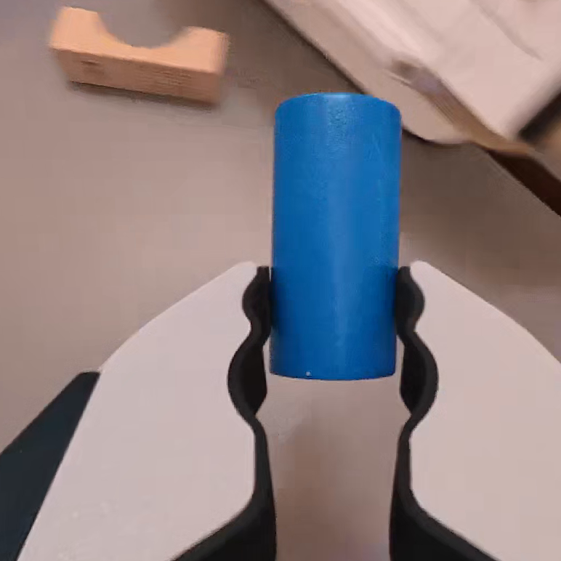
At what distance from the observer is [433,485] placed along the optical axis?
7.2cm

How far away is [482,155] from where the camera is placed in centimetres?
37.1

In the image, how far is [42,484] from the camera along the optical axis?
0.08 meters

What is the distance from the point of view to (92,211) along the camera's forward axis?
345 millimetres

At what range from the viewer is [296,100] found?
12.7 cm

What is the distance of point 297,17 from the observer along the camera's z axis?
1.282 feet

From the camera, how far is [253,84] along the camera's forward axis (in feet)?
1.24
